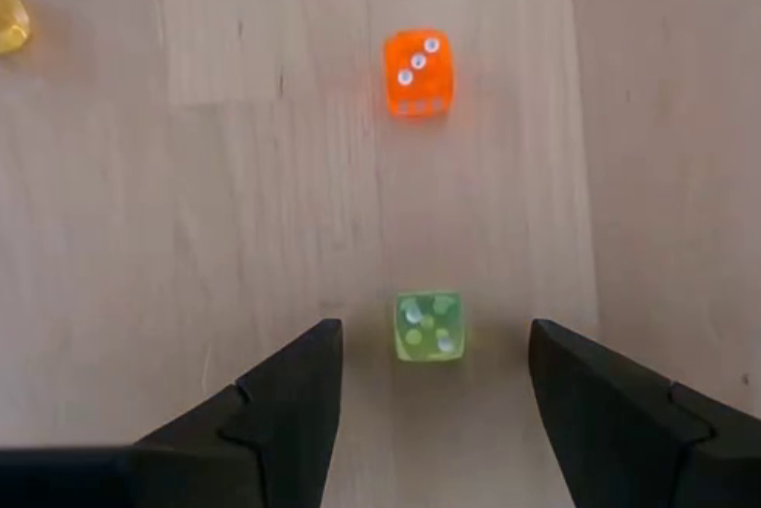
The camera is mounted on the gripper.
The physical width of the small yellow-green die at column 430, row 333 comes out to 0.014 meters.
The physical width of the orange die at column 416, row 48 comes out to 0.014 meters.
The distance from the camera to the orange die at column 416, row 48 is 0.101 meters.
